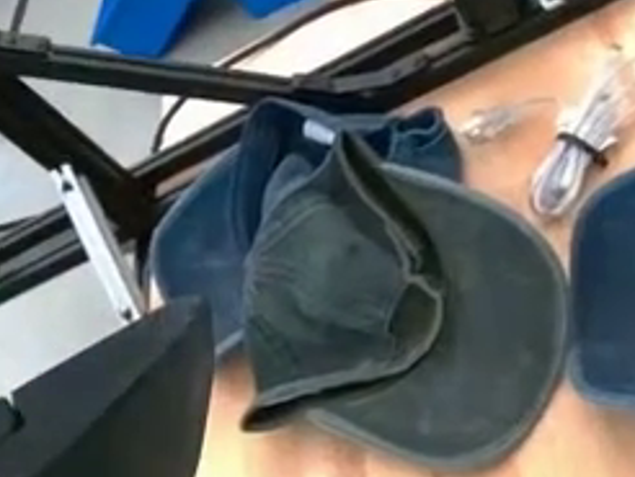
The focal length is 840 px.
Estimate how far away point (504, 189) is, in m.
0.58
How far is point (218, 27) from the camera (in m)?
2.54
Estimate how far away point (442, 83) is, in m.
0.67
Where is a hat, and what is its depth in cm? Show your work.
Pixel: (406, 305)
Edge pixels: (248, 269), (566, 338)
Size in the image = √((566 - 248)² + (338 - 269)²) = 325 px
Actual size ≈ 20.6 cm
Depth = focal length × actual size / size in the image = 840 × 20.6 / 325 = 53.2 cm
